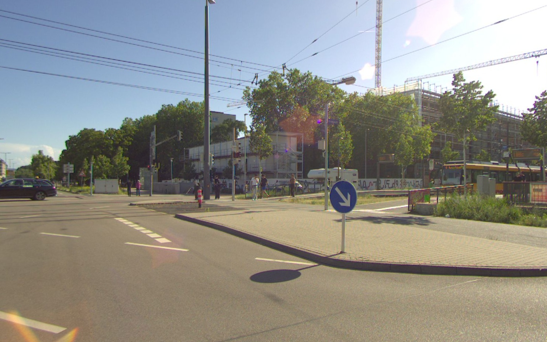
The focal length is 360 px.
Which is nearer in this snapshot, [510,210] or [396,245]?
[396,245]

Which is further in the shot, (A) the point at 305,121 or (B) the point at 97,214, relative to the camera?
(A) the point at 305,121

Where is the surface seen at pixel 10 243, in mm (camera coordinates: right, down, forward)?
(-5274, 1394, 6923)

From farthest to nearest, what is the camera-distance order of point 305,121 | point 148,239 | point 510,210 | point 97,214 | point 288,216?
point 305,121, point 510,210, point 97,214, point 288,216, point 148,239

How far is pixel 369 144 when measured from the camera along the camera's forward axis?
210 feet

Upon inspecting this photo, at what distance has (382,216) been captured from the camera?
12627 mm

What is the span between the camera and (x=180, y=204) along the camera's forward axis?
17.2 meters

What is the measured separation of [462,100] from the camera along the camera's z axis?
54.5 feet

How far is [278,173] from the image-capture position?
56.3 metres

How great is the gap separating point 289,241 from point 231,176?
48445 millimetres

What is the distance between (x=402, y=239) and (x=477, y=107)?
470 inches

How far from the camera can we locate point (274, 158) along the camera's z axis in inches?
2207

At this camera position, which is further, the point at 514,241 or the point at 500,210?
the point at 500,210

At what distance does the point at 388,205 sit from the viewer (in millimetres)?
17973

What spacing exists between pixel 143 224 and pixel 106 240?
9.13 feet

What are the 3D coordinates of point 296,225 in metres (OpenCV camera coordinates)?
(0.60, 1.38, 9.57)

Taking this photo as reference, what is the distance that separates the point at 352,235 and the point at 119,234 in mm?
5411

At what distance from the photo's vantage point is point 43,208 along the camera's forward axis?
1440 cm

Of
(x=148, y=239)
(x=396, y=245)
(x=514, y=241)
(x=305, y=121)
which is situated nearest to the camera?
(x=396, y=245)

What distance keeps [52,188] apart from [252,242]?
2266 cm

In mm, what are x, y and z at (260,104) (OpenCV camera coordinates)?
(-2495, -12117, 68948)

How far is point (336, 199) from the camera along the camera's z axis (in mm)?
6785

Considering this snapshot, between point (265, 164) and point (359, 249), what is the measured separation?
158 ft
